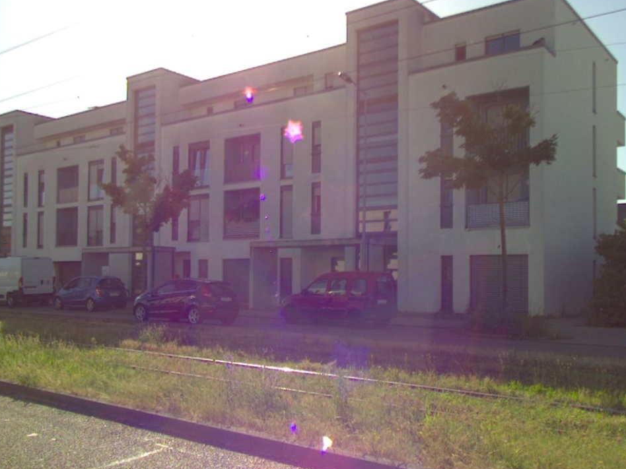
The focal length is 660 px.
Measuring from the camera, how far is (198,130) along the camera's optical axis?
35.6m

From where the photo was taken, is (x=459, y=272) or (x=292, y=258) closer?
(x=459, y=272)

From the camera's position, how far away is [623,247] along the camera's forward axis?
73.9 feet

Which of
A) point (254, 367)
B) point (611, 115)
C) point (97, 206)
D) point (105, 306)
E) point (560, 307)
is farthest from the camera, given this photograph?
point (97, 206)

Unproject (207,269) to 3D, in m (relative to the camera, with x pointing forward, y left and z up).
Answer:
(34.62, 5.65, -1.82)

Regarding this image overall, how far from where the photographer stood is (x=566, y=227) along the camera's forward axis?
2698 cm

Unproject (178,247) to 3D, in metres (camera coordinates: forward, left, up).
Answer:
(36.00, 7.46, -0.69)

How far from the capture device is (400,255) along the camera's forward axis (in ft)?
91.6

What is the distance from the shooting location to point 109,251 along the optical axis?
34.5 m

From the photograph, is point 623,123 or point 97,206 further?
point 97,206

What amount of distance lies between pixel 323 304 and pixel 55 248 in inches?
1111

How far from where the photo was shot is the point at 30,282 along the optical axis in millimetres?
31693

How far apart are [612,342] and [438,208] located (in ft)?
36.3

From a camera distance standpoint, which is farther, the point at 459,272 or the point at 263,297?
the point at 263,297

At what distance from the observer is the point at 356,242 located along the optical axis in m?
25.5

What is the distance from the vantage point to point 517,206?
83.7 feet

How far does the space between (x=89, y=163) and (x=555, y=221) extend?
28.4 meters

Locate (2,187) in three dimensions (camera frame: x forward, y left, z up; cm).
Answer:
(4757, 2305, 343)

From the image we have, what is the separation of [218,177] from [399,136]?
1071 cm

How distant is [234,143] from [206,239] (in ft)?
17.0

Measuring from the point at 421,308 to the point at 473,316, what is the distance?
4.57 metres

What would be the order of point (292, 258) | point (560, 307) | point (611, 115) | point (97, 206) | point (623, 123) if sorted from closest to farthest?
point (560, 307)
point (292, 258)
point (611, 115)
point (623, 123)
point (97, 206)

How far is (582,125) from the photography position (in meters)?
29.5
